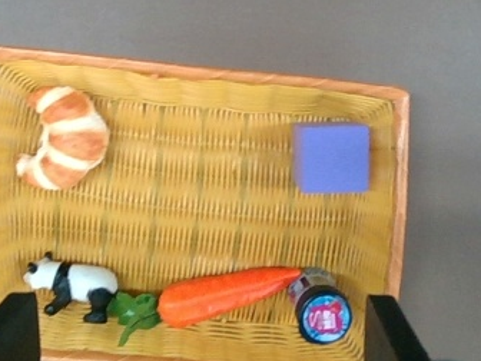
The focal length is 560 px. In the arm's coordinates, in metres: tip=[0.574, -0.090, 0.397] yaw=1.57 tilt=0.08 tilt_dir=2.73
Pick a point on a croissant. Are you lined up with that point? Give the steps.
Croissant: at (75, 132)
Where the gripper would land: (214, 174)
Error right in the image ≈ -0.126 m
Error up in the image ≈ 0.047 m
Image right, in the arm's axes = (cos(yaw), sin(yaw)) = (cos(1.57), sin(1.57)) = (0.001, 1.000)
Image up, in the arm's axes = (-sin(yaw), cos(yaw)) = (-1.000, 0.001)
Move = error right · image right + error up · image up = -0.126 · (0.001, 1.000) + 0.047 · (-1.000, 0.001) = (-0.047, -0.126) m
Target = tip + move = (0.574, -0.090) + (-0.047, -0.126) = (0.527, -0.216) m
Length of the move = √((-0.047)² + (-0.126)²) = 0.134 m
Lined up (within 0.02 m)? 0.134 ≥ 0.02, so no
